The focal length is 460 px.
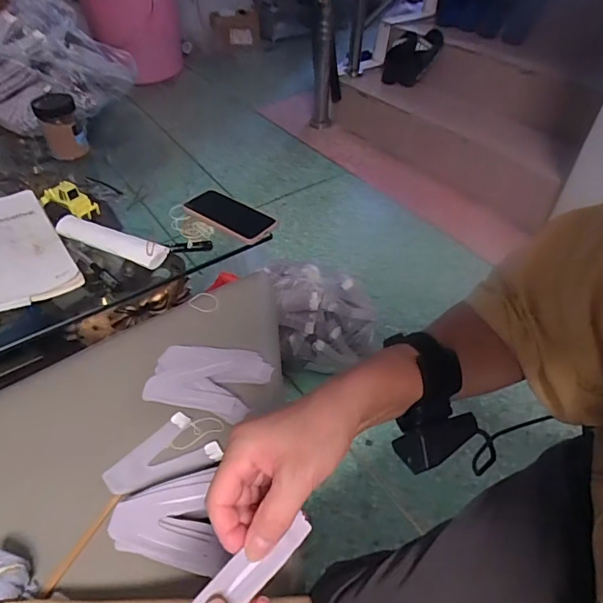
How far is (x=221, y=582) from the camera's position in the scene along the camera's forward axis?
0.274 metres

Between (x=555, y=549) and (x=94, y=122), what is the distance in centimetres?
121.9

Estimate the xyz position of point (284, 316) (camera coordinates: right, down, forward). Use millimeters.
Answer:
(-36, 29, 949)

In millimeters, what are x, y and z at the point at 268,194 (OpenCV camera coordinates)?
(-122, -397, 1664)

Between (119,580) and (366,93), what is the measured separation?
2110 mm

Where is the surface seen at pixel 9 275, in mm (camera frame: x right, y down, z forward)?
(-408, -37, 625)

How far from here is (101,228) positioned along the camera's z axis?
70.7 cm

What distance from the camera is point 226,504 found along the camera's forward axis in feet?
0.945

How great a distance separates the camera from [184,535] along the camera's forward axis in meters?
0.437

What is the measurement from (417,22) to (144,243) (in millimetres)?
2215

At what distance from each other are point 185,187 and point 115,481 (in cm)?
130.2

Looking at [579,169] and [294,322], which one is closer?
[294,322]

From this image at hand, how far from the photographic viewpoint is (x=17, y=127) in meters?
0.966

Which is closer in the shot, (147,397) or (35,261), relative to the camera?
(147,397)

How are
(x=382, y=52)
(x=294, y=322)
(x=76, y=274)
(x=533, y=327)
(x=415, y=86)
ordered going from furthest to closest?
(x=382, y=52) → (x=415, y=86) → (x=294, y=322) → (x=76, y=274) → (x=533, y=327)

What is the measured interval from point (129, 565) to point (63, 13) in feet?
3.590

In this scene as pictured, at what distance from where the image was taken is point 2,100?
3.105 feet

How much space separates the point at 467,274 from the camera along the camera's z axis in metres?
1.348

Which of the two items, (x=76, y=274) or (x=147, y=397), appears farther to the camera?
(x=76, y=274)

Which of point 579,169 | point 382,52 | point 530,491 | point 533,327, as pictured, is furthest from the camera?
point 382,52

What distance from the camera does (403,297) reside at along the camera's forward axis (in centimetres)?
126.1

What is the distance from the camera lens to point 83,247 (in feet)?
2.335

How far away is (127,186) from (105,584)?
1.324 meters
